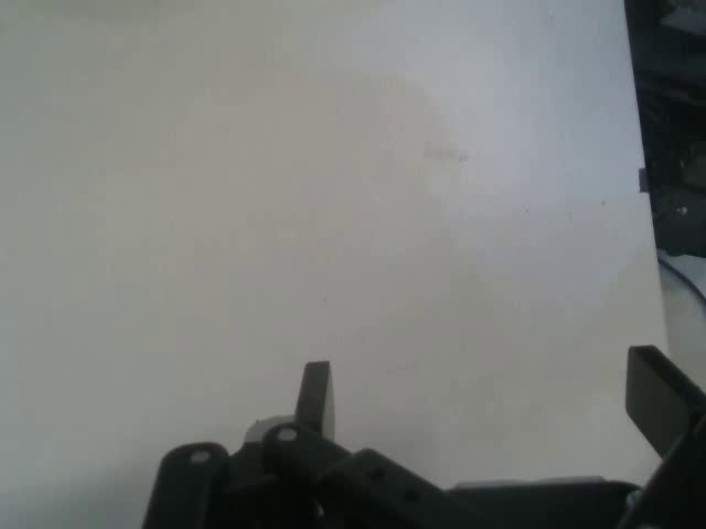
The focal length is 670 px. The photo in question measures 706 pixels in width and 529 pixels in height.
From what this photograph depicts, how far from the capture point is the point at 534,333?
0.36 metres

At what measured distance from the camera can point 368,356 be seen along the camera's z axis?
1.128ft

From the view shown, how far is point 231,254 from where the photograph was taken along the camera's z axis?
337 millimetres

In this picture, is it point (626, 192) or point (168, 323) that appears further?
point (626, 192)

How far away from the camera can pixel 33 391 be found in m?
0.32

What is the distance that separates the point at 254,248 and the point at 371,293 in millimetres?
64

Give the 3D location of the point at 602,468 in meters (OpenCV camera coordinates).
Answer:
(0.132, 0.109, 0.358)

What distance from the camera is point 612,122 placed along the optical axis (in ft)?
1.20

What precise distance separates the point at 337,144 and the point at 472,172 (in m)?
0.07

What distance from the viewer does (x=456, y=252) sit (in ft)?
1.16

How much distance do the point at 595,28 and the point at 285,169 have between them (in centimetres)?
18.7

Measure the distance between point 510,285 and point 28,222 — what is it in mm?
244

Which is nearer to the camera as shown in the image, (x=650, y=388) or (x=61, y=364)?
(x=650, y=388)

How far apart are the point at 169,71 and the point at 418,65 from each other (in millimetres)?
128

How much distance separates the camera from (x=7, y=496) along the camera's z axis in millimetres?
319

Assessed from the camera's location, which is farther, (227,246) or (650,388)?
(227,246)

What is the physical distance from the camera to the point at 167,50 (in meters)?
0.34

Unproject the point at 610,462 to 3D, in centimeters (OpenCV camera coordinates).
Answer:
(13.6, 10.6, 35.8)

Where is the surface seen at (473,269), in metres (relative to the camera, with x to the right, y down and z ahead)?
(0.063, 0.003, 0.353)

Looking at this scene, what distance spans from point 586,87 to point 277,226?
184 millimetres

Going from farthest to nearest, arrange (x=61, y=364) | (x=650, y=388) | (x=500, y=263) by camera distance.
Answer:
(x=500, y=263), (x=61, y=364), (x=650, y=388)

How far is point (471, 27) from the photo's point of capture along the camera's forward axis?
1.175 ft

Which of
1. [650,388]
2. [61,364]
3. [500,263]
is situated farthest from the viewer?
[500,263]
